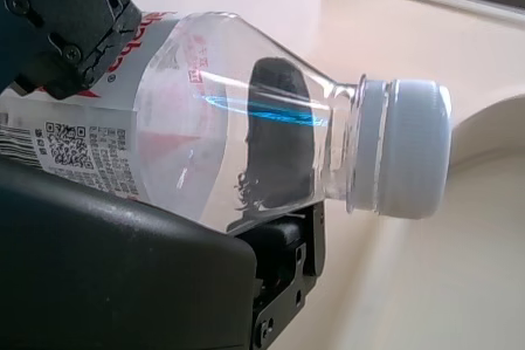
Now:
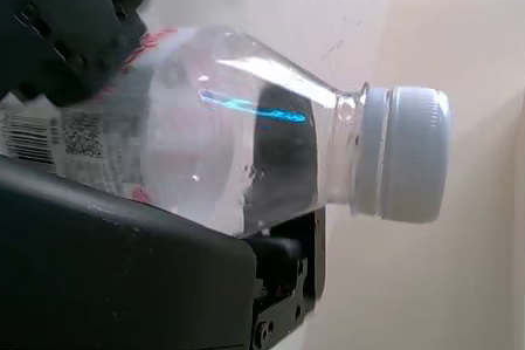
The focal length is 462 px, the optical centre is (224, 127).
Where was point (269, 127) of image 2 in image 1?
moved
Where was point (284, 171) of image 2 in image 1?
moved
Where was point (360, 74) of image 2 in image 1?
hidden
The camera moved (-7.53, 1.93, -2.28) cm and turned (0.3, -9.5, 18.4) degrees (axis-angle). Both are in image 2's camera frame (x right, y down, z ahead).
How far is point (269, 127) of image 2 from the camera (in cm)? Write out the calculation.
Same point in image 1: it moved, so can't triangulate
Estimated depth ≈ 10.6 cm
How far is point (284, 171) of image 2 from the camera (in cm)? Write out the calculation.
Same point in image 1: it moved, so can't triangulate
Estimated depth ≈ 10.7 cm
